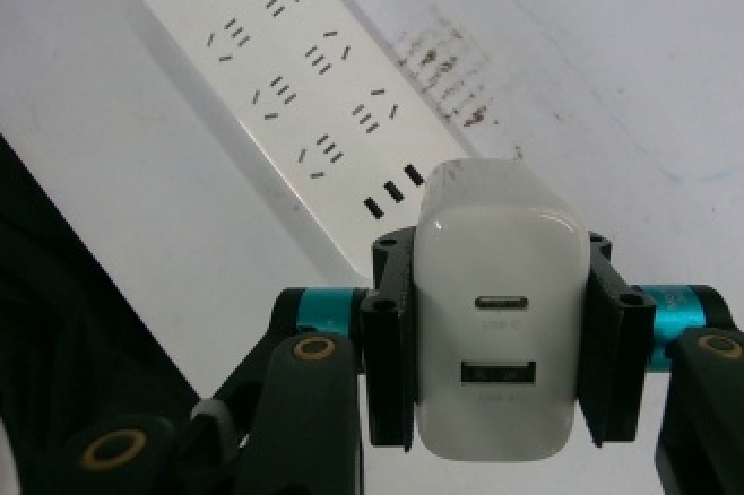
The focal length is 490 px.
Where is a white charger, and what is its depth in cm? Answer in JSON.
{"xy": [500, 245], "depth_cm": 8.4}
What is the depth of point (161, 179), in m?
0.30
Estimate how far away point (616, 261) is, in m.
0.28
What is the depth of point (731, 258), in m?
0.28
